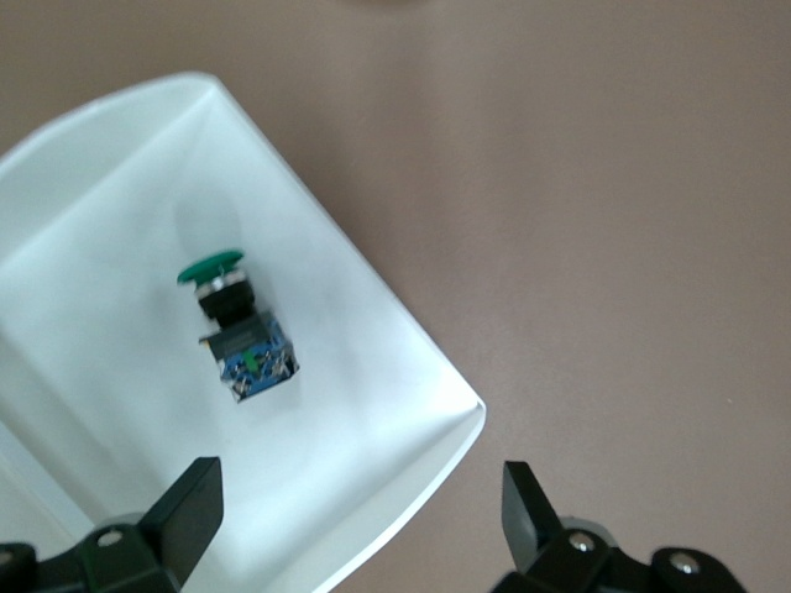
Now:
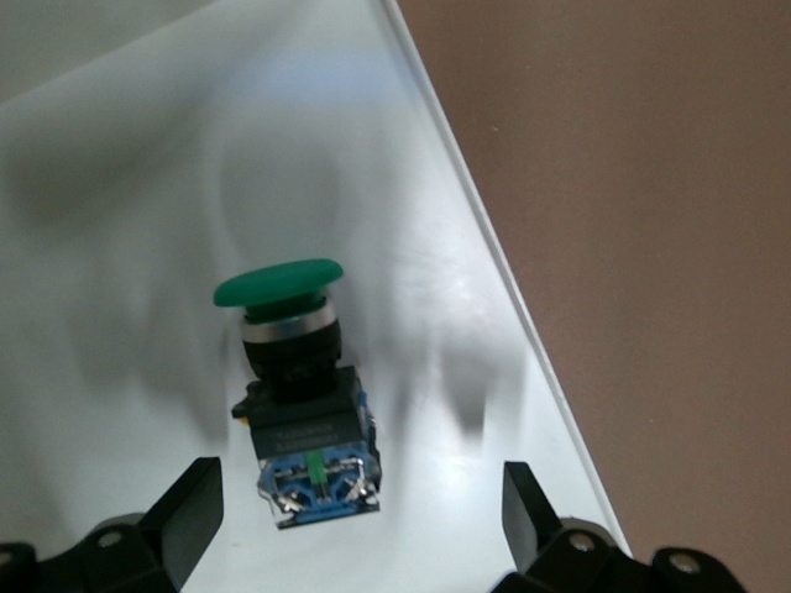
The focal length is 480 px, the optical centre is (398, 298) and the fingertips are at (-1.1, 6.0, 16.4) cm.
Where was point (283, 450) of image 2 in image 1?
[228, 353]
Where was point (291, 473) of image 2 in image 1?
[237, 368]
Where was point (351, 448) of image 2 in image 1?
[266, 344]
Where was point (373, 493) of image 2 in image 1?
[286, 370]
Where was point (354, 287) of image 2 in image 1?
[260, 266]
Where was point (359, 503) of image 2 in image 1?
[278, 377]
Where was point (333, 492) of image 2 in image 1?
[262, 373]
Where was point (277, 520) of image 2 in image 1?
[236, 399]
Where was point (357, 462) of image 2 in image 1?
[271, 354]
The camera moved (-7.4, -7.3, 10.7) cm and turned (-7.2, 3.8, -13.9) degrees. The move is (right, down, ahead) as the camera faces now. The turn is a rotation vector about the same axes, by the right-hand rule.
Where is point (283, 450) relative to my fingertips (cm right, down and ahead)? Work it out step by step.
Same point in image 1: (228, 353)
Lens distortion: small
Corrected for the turn = (228, 353) rotated by (7.2, -3.8, 13.9) degrees = (191, 246)
Parallax in y = 246 - 450 = -204 px
Pixels from centre = 246 - 298 = -52 px
Depth = (focal length * move down - pixels from centre * move ahead) / parallax = (480 * (-7.3) - (-52) * 10.7) / (-204) = (-3504 - (-556.4)) / (-204) = -2947.6 / (-204) = 14.4 cm
Right of the camera = (x - centre x) * depth / focal length = (283 - 398) * 14.4 / 480 = -3.5 cm
Down from the camera = (y - centre y) * depth / focal length = (450 - 298) * 14.4 / 480 = 4.6 cm
From the fingertips = (right, down, depth) - fingertips = (-3.5, 4.6, 14.4) - (-1.1, 6.0, 16.4) = (-2.4, -1.4, -2.0) cm
Would the fingertips close on that exact spot? maybe
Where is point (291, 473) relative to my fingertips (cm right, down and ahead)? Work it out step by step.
Same point in image 1: (237, 368)
Lens distortion: small
Corrected for the turn = (237, 368) rotated by (7.2, -3.8, 13.9) degrees = (197, 263)
Parallax in y = 263 - 473 = -210 px
Pixels from centre = 263 - 298 = -35 px
Depth = (focal length * move down - pixels from centre * move ahead) / parallax = (480 * (-7.3) - (-35) * 10.7) / (-210) = (-3504 - (-374.5)) / (-210) = -3129.5 / (-210) = 14.9 cm
Right of the camera = (x - centre x) * depth / focal length = (291 - 398) * 14.9 / 480 = -3.3 cm
Down from the camera = (y - centre y) * depth / focal length = (473 - 298) * 14.9 / 480 = 5.4 cm
From the fingertips = (right, down, depth) - fingertips = (-3.3, 5.4, 14.9) - (-1.1, 6.0, 16.4) = (-2.2, -0.6, -1.5) cm
Would the fingertips close on that exact spot? maybe
